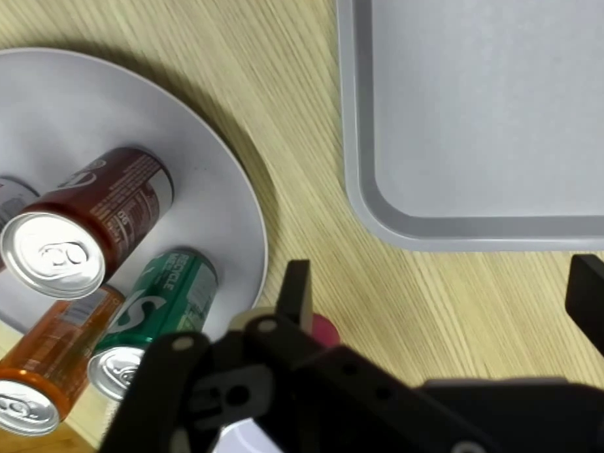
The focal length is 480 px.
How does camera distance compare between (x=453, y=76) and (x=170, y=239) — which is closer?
(x=453, y=76)

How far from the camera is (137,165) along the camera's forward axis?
0.323 metres

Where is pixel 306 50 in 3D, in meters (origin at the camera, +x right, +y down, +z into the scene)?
(0.003, -0.110, 0.299)

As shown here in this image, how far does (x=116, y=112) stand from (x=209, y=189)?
0.079 meters

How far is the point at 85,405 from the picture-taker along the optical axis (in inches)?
19.48

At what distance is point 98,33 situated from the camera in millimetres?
314

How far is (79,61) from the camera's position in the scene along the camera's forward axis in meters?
0.310

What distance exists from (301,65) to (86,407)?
0.401 m

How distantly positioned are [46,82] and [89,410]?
326 mm

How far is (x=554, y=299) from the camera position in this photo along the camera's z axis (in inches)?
14.19

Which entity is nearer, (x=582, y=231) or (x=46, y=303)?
(x=582, y=231)

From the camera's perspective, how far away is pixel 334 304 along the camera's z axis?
15.50 inches

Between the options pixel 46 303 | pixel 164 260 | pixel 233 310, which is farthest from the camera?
pixel 46 303

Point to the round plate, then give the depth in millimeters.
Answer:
(58, 90), 331 millimeters

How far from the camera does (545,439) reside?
7.6 centimetres

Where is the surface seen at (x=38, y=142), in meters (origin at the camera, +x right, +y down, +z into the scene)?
(-0.183, -0.059, 0.354)

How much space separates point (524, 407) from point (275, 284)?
31.4 centimetres

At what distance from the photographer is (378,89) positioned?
300 millimetres
